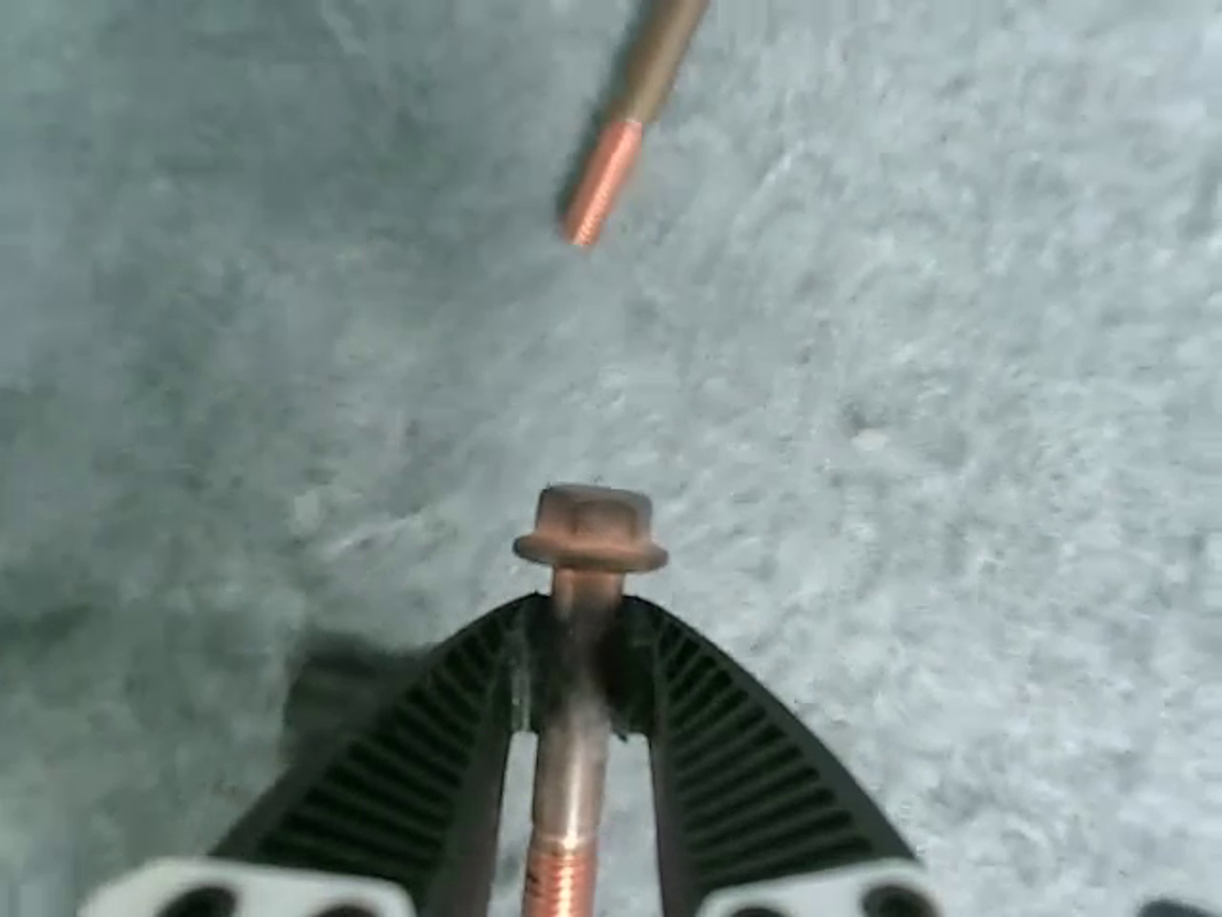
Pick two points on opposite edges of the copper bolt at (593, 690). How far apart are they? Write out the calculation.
Physical size ≈ 5.1 cm
Edges: (589, 485), (597, 871)
Apparent size = √((597 − 589)² + (871 − 485)²) = 386 px
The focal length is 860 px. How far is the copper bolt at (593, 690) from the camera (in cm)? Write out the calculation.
Distance from the camera = focal length × physical size / apparent size = 860 × 5.1 / 386 = 11.4 cm
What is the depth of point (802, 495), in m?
0.199
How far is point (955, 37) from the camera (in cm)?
18.9
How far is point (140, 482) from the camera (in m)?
0.195
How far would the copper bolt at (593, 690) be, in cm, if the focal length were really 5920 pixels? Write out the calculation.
Distance from the camera = focal length × physical size / apparent size = 5920 × 5.1 / 386 = 78.2 cm
